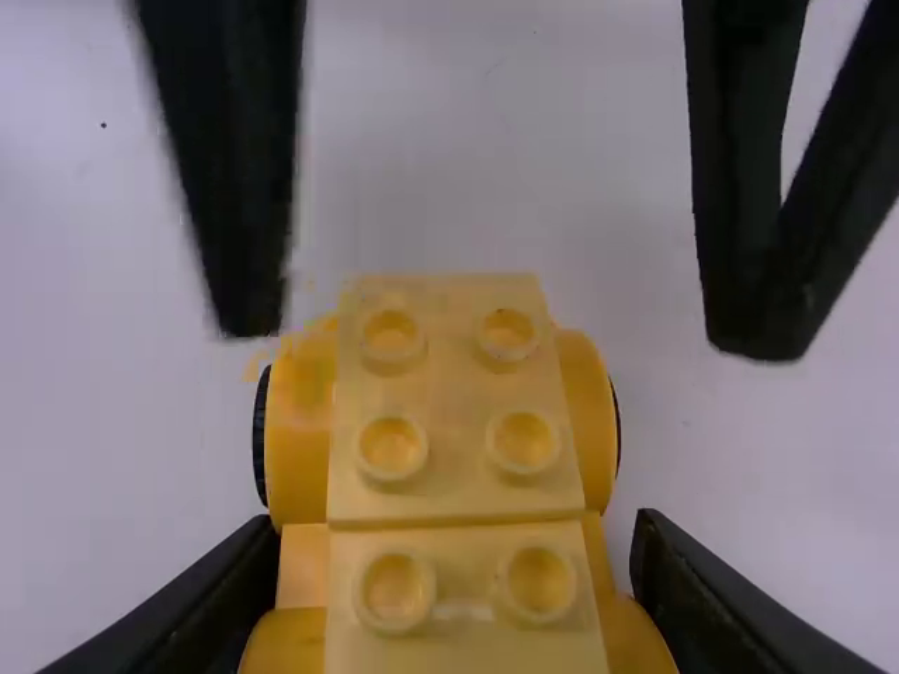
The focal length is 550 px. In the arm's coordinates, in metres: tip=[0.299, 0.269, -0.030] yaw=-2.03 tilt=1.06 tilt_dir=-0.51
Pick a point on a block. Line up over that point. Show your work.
Block: pixel (451, 428)
Going straight down, the gripper lands at: (455, 545)
Offset right in the image: about -0.004 m
Offset up in the image: about 0.007 m
Image right, in the arm's axes = (cos(yaw), sin(yaw)) = (cos(-2.03), sin(-2.03)) = (-0.443, -0.896)
Image up, in the arm's axes = (-sin(yaw), cos(yaw)) = (0.896, -0.443)
Move = offset right * image right + offset up * image up = -0.004 * (-0.443, -0.896) + 0.007 * (0.896, -0.443) = (0.008, 0.000) m
Target = tip + move = (0.299, 0.269) + (0.008, 0.000) = (0.307, 0.269) m
Distance to move = sqrt(0.008^2 + 0.000^2) = 0.008 m
Lined up before the move (within 0.02 m)? 0.008 < 0.02, so yes
